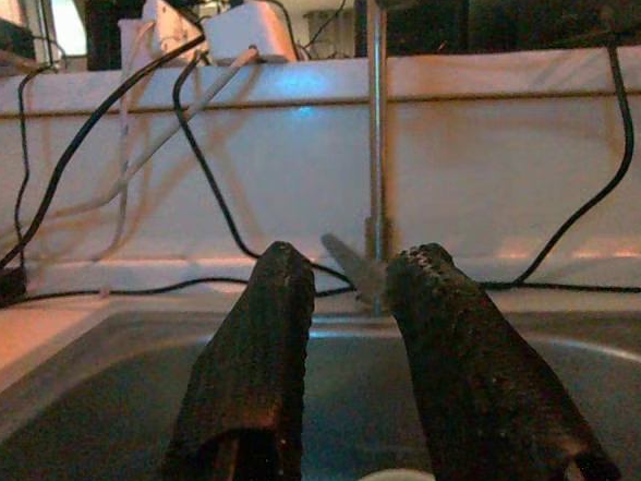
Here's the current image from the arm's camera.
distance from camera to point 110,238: 0.476m
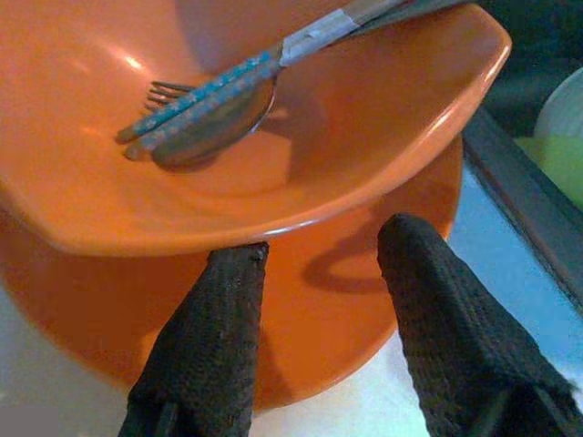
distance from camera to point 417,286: 0.076m
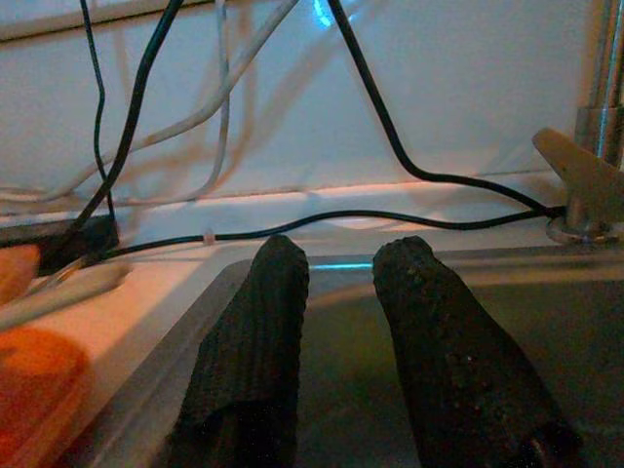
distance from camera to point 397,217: 0.324m
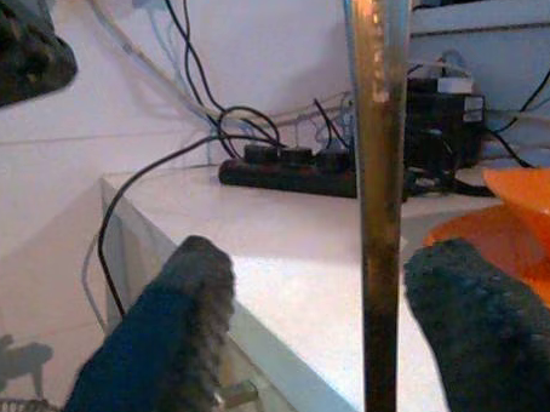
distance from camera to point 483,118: 0.701m
